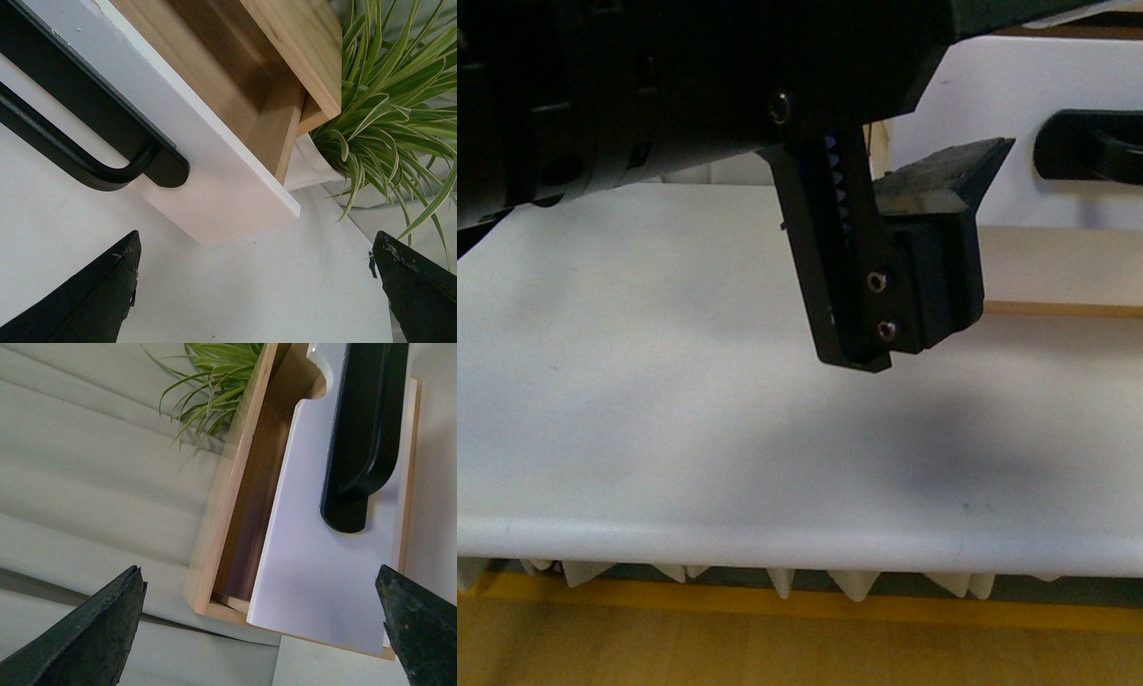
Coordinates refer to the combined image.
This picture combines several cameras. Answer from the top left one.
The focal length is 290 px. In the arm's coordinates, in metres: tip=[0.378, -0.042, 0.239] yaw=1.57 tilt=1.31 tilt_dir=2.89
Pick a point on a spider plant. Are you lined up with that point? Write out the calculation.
Spider plant: at (385, 108)
Spot straight below the gripper: (50, 324)
Error right in the image ≈ 0.157 m
Error up in the image ≈ 0.178 m
Image right, in the arm's axes = (cos(yaw), sin(yaw)) = (cos(1.57), sin(1.57)) = (0.001, 1.000)
Image up, in the arm's axes = (-sin(yaw), cos(yaw)) = (-1.000, 0.001)
Move = error right · image right + error up · image up = 0.157 · (0.001, 1.000) + 0.178 · (-1.000, 0.001) = (-0.178, 0.157) m
Goal = tip + move = (0.378, -0.042) + (-0.178, 0.157) = (0.200, 0.115) m
Length of the move = √((-0.178)² + 0.157²) = 0.237 m
Lined up (within 0.02 m)? 0.237 ≥ 0.02, so no
